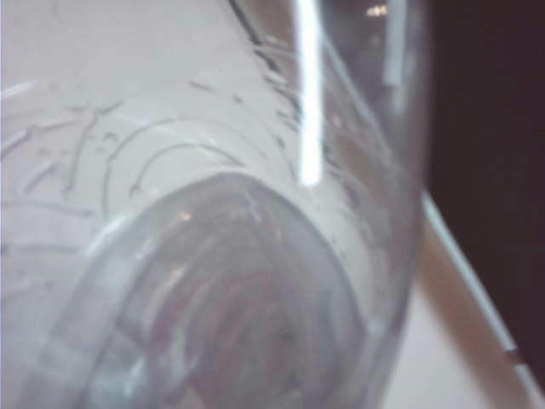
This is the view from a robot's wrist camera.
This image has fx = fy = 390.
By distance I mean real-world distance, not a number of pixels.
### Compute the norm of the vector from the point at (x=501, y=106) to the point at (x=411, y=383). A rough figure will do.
34 cm

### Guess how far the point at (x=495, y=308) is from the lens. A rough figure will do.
61 cm

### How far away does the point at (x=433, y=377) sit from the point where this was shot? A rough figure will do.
47 cm

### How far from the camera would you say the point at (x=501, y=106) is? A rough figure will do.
46 cm

